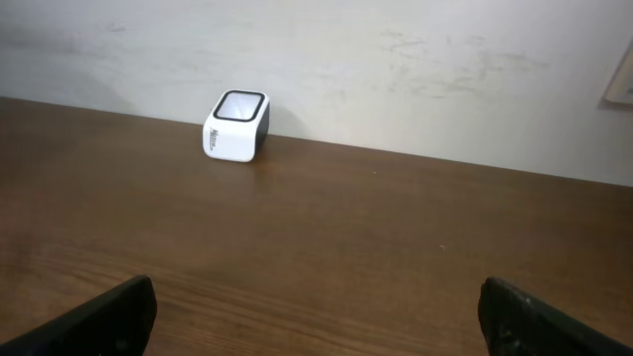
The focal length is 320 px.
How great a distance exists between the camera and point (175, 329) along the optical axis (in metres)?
0.27

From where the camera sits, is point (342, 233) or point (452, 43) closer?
point (342, 233)

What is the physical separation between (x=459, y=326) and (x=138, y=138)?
0.59 m

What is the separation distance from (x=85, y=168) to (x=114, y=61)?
28.4 cm

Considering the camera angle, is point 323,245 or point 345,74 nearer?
point 323,245

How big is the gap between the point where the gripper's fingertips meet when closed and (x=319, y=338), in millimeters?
201

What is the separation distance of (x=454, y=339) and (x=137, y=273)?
30.3 cm

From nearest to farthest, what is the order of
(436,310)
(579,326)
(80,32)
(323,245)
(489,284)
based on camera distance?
(579,326) → (489,284) → (436,310) → (323,245) → (80,32)

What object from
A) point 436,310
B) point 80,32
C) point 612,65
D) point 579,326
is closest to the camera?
point 579,326

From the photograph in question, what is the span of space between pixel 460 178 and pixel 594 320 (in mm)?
276

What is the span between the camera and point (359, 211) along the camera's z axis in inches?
17.30

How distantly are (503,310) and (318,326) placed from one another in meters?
0.22

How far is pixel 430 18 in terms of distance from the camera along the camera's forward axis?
0.51 meters

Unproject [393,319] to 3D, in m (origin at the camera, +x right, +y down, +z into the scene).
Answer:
(0.072, 0.130, 0.289)

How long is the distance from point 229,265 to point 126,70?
540 mm

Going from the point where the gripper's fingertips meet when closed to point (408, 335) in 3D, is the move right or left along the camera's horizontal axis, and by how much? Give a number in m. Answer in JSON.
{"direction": "right", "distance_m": 0.083}

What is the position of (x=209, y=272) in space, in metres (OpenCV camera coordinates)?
(-0.106, 0.097, 0.325)

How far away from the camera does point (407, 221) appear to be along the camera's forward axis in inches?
16.78

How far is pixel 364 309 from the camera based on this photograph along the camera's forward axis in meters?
0.30

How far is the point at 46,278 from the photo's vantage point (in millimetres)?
304

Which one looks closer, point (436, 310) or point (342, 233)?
point (436, 310)

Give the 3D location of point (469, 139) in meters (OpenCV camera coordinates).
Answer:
(0.284, -0.067, 0.583)

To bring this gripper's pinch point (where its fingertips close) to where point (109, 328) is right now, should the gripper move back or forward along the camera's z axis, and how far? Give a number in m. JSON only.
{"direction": "back", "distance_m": 0.020}

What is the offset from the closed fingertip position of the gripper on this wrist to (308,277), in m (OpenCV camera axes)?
(-0.005, 0.068, 0.233)

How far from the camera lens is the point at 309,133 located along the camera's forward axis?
2.103 ft

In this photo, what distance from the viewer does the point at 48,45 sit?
2.187ft

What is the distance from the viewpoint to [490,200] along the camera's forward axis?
19.22 inches
